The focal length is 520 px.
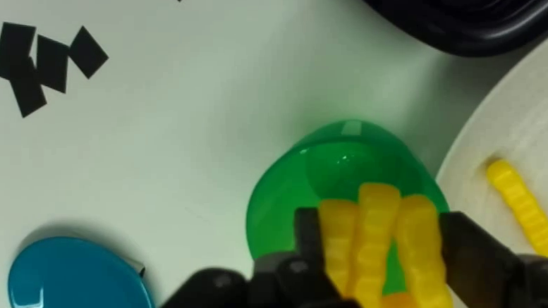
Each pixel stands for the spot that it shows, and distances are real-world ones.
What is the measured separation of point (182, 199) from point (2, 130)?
0.111 meters

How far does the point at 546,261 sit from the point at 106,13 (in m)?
0.231

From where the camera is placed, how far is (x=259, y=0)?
0.252 meters

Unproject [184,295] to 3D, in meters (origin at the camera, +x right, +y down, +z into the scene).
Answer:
(-0.020, 0.031, 0.113)

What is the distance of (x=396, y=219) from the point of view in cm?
16.2

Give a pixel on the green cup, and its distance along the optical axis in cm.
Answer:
[281, 202], 19.7 cm

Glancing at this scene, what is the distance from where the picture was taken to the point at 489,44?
21.0 cm

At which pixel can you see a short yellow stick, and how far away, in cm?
[524, 206], 24.3 cm

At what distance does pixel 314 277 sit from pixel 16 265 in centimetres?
26.4

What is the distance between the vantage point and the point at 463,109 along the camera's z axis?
0.250 m

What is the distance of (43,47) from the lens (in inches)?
11.07

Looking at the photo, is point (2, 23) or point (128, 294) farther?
point (128, 294)

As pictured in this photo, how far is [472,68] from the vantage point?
0.244 m

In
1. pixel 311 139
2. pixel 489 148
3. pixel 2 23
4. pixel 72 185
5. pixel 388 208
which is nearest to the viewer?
pixel 388 208

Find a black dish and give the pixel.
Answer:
(484, 25)

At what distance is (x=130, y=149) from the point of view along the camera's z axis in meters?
0.290

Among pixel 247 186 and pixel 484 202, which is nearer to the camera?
pixel 484 202

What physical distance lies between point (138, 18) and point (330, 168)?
0.457 ft

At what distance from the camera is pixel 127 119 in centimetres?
28.4

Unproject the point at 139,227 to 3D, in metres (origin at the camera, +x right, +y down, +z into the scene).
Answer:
(-0.079, 0.043, 0.304)
